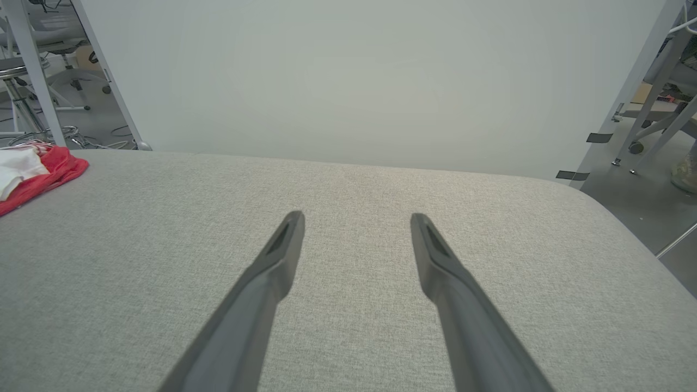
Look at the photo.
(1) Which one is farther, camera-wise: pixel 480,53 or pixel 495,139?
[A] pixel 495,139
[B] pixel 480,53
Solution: [A] pixel 495,139
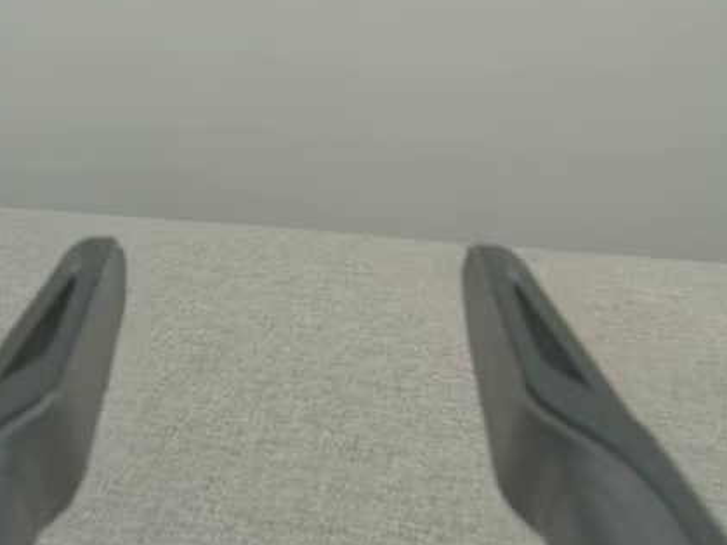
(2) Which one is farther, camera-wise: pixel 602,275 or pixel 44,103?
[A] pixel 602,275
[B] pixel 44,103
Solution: [B] pixel 44,103
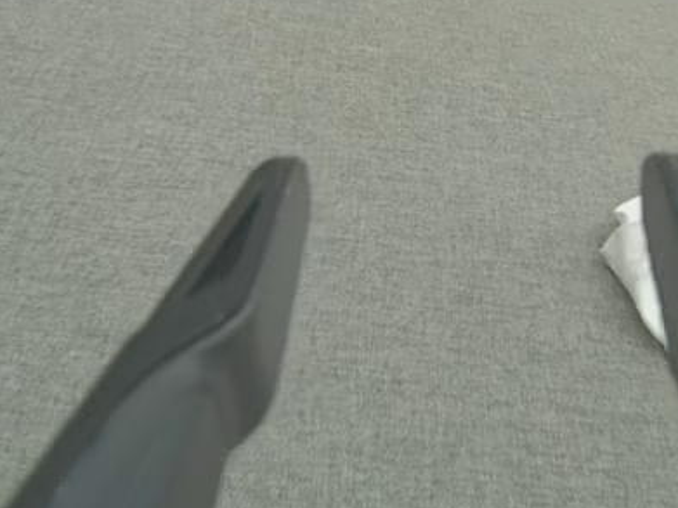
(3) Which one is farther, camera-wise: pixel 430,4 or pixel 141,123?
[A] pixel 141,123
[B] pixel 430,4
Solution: [B] pixel 430,4
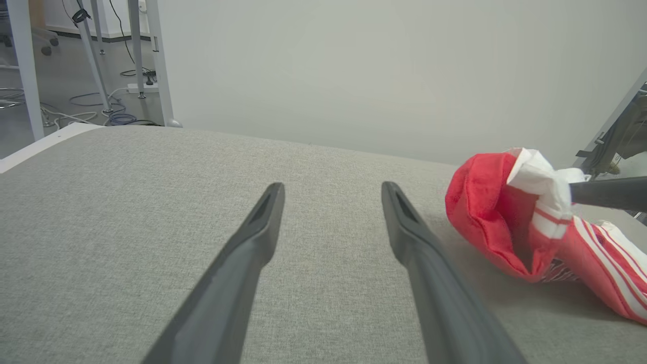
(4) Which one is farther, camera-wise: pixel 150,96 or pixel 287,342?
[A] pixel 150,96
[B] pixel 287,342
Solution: [A] pixel 150,96
